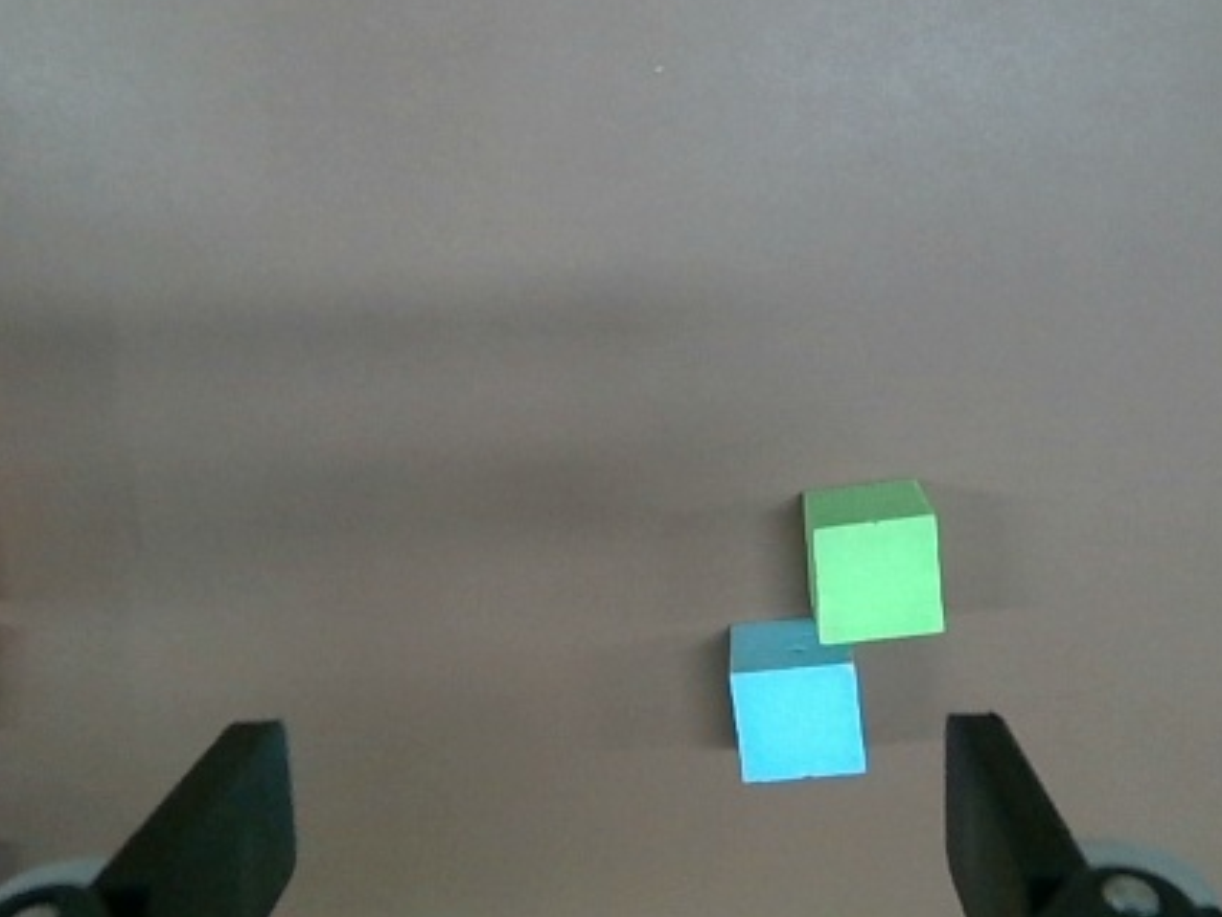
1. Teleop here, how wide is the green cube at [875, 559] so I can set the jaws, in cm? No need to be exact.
approximately 6 cm
